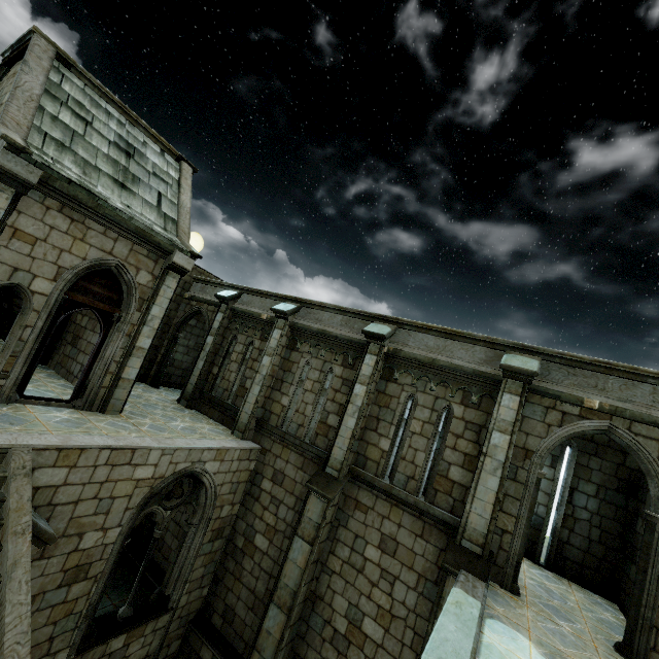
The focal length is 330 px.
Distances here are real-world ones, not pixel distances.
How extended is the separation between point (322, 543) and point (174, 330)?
34.5 feet

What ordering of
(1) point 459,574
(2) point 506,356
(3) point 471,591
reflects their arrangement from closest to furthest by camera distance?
1. (3) point 471,591
2. (1) point 459,574
3. (2) point 506,356

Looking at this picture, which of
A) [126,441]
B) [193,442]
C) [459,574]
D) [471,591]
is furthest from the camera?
[193,442]

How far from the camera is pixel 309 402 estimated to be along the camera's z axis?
1065 cm

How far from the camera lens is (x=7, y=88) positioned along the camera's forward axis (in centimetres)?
817

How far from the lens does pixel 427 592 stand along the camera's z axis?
7609 mm

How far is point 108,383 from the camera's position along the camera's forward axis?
28.6 ft

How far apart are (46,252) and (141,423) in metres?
4.72

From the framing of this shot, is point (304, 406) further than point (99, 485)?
Yes

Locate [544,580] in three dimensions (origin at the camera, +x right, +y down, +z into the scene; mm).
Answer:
(5330, 6224, 8180)

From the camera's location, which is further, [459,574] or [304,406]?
[304,406]

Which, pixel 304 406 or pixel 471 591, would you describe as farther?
pixel 304 406

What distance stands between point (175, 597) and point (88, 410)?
5824 mm

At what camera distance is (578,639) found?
5.87 meters

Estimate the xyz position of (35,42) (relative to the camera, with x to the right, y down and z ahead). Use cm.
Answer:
(-683, -666, 766)

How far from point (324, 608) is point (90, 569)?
5617 mm

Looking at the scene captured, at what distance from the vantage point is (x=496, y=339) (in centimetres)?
839

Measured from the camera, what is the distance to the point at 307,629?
8.58 metres

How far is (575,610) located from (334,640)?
556 centimetres

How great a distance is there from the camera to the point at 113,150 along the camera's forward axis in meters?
8.84

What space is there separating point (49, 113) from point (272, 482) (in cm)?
1113

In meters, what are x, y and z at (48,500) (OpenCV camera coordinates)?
(-5.22, 3.19, 6.12)

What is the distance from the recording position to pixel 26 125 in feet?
22.5
